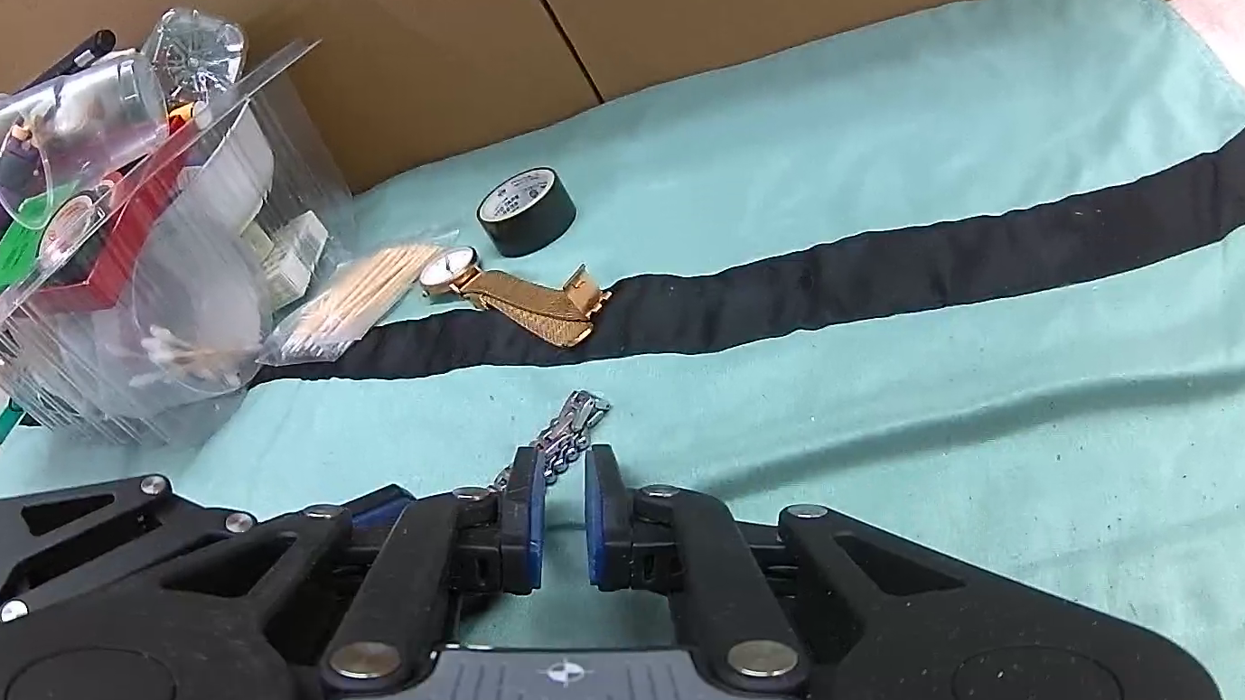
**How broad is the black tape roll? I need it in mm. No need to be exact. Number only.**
37

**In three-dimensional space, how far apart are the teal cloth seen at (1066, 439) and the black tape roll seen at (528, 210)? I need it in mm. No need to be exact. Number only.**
209

